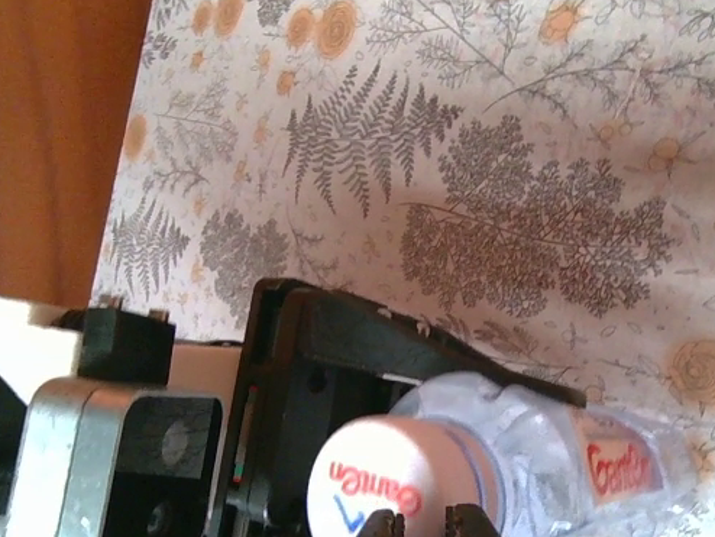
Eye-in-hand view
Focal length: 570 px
**Question:** To put the patterned cloth near 617,187 at the image centre by turning the camera, should the camera turn right or left?
A: right
B: left
**Answer:** A

**Question:** If a bug swapped left and right in a detector, which object would it wrongly call the right one, the labelled bottle near 578,488 or the white cap near 410,466?
A: the white cap
B: the labelled bottle
**Answer:** A

**Question:** Reading this photo right to left, which comes first, the labelled bottle near 578,488 or the white cap near 410,466?
A: the labelled bottle
B: the white cap
**Answer:** A

